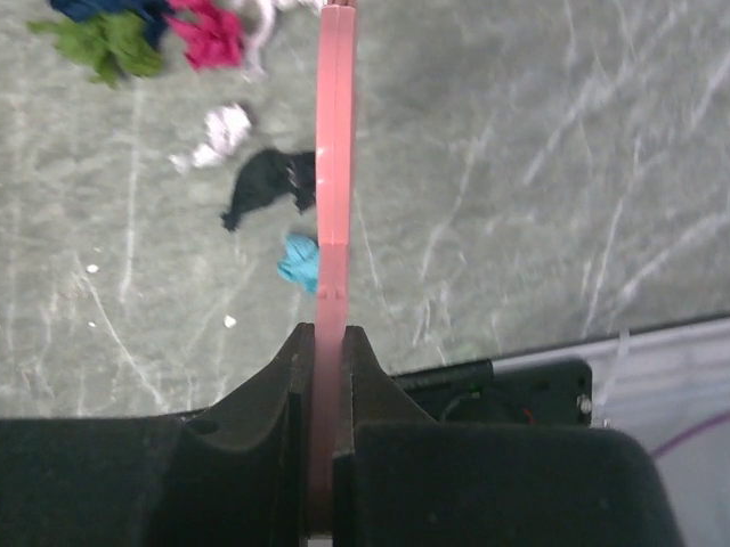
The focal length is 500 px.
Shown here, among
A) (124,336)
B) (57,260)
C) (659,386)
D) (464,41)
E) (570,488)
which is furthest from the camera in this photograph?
(659,386)

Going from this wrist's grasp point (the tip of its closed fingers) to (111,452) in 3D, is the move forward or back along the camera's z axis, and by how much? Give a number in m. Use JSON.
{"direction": "back", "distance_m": 0.117}

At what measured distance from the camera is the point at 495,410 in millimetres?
391

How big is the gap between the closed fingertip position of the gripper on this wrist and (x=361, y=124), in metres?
0.224

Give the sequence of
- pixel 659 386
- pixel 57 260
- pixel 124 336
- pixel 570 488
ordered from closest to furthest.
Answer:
1. pixel 570 488
2. pixel 57 260
3. pixel 124 336
4. pixel 659 386

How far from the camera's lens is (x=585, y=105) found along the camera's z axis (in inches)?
13.72

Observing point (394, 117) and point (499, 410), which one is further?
point (499, 410)

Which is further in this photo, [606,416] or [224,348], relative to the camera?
[606,416]

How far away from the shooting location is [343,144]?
0.135 m

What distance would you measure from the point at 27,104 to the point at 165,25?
4.18 inches

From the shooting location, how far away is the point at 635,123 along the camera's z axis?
35.7 centimetres

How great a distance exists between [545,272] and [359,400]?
1.102 feet

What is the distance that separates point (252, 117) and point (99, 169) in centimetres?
11.1

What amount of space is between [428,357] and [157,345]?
215 millimetres

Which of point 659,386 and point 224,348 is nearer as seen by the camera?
point 224,348

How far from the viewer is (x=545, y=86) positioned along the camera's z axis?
13.45 inches

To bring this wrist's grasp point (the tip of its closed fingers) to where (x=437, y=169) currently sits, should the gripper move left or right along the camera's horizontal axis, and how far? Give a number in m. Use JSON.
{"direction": "right", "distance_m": 0.062}

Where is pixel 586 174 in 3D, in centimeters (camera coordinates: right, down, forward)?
(16.3, -7.2, 36.6)

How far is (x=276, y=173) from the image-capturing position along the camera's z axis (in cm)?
33.5

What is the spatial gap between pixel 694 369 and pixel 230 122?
1.409 feet

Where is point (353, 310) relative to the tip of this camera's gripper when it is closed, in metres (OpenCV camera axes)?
(0.001, 0.011, 0.237)

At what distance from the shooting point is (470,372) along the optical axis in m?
0.413

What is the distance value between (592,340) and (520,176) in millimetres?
157

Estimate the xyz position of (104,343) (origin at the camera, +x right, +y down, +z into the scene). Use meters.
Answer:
(-0.202, 0.054, 0.376)

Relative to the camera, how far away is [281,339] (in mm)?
389

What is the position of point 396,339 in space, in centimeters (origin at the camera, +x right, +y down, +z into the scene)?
(2.5, 5.2, 39.8)

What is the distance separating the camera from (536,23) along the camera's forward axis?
1.073 feet
